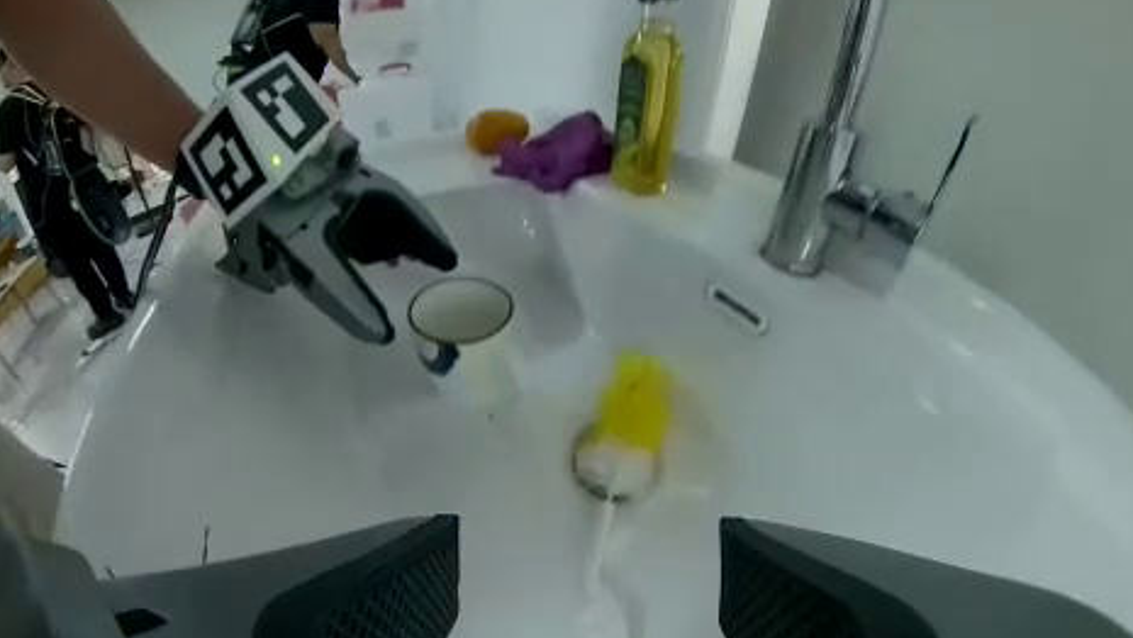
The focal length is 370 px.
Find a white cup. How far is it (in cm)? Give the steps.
Location: (481, 356)
Edges: (414, 346), (506, 341)
Size in the image = √((506 - 414)² + (346 - 341)²) = 92 px
True size ≈ 7.0 cm
Distance from the camera = focal length · true size / size in the image = 370 · 7.0 / 92 = 28.2 cm
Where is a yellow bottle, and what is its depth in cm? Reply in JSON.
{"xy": [654, 57], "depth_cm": 26.0}
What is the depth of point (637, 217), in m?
0.31
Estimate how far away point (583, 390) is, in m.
0.33
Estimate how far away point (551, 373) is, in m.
0.34
